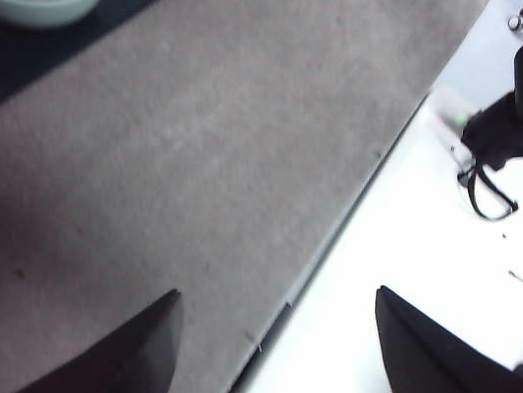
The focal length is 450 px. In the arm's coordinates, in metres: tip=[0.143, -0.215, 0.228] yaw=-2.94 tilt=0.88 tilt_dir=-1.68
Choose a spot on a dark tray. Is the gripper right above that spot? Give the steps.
Dark tray: at (2, 58)
Where the gripper would land: (173, 371)
Gap right in the picture ≈ -0.148 m
Gap up in the picture ≈ 0.208 m
Picture right, in the arm's axes = (cos(yaw), sin(yaw)) = (cos(-2.94), sin(-2.94)) = (-0.980, -0.200)
Picture up, in the arm's axes = (-sin(yaw), cos(yaw)) = (0.200, -0.980)
Move = gap right × picture right + gap up × picture up = -0.148 × (-0.980, -0.200) + 0.208 × (0.200, -0.980) = (0.187, -0.174) m
Goal = tip + move = (0.143, -0.215) + (0.187, -0.174) = (0.330, -0.389) m
Distance to move = √(0.187² + (-0.174)²) = 0.255 m
Lined up (within 0.02 m)? 0.255 ≥ 0.02, so no
